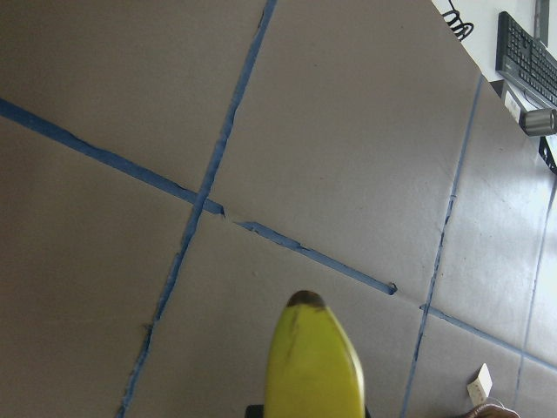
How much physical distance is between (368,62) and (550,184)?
531mm

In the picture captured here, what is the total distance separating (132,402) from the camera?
309 mm

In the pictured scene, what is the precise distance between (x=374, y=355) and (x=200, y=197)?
29.0cm

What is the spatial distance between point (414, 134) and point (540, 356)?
0.550 meters

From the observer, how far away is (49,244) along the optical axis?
0.894ft

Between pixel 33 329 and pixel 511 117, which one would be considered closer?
pixel 33 329

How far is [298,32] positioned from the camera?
0.391 metres

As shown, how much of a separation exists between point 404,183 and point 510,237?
0.297 m

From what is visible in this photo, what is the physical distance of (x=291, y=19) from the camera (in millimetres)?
386

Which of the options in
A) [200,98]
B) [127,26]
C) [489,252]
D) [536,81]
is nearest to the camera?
[127,26]

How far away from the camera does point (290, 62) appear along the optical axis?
386 mm

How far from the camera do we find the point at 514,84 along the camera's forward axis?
87.5cm

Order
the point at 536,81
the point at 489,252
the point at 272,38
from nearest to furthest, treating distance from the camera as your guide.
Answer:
the point at 272,38 → the point at 489,252 → the point at 536,81

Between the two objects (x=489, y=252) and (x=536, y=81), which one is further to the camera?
(x=536, y=81)

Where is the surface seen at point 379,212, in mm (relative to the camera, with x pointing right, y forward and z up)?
(118, 472, -2)

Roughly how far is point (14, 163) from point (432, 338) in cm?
51.5

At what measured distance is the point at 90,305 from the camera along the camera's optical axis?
0.949 feet

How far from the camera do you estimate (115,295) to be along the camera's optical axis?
29.9 cm

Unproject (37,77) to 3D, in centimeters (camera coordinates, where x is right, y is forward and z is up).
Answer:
(-15.8, 26.5, 8.7)

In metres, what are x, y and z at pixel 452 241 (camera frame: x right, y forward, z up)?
(0.243, 0.565, -0.043)

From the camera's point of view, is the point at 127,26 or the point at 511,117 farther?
the point at 511,117

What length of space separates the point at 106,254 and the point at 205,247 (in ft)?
0.260

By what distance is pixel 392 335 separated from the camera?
0.493 m
